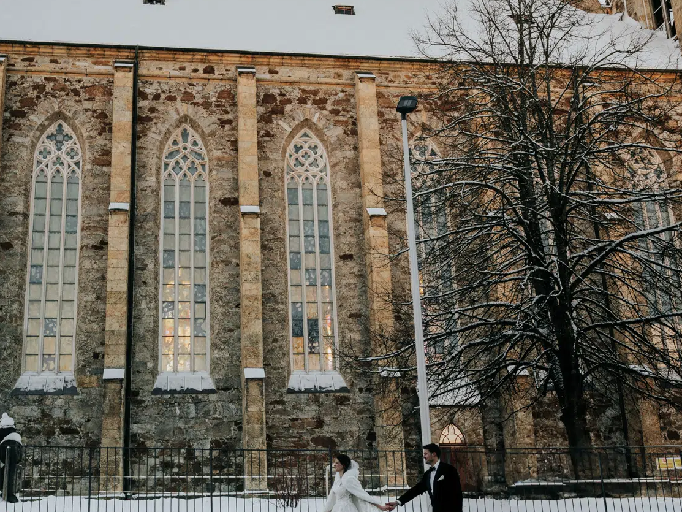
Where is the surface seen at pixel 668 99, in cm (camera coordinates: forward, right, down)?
(2550, 1038, -496)

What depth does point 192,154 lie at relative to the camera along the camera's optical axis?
74.8 ft

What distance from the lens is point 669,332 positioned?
2335 cm

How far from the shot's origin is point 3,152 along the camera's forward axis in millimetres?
21377

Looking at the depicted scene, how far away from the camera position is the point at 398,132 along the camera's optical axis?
78.6 feet

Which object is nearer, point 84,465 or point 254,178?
point 84,465

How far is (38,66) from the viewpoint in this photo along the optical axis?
22.3m

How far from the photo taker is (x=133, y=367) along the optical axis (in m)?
20.2

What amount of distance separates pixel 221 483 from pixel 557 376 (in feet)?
25.9

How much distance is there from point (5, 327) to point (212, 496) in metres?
9.66

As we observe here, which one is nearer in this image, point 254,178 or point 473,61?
point 473,61

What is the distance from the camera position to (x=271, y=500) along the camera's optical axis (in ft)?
51.4

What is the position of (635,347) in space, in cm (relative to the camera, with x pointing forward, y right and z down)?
(1843, 682, 213)

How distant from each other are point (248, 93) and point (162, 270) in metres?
5.81

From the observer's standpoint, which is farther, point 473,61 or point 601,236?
point 601,236

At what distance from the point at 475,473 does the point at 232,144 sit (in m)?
11.4

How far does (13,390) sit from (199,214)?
6.96 meters

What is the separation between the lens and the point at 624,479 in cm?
1600

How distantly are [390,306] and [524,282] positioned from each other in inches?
189

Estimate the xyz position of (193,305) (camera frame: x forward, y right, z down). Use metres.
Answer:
(21.35, -4.10, 1.36)

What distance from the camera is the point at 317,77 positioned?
78.2 feet
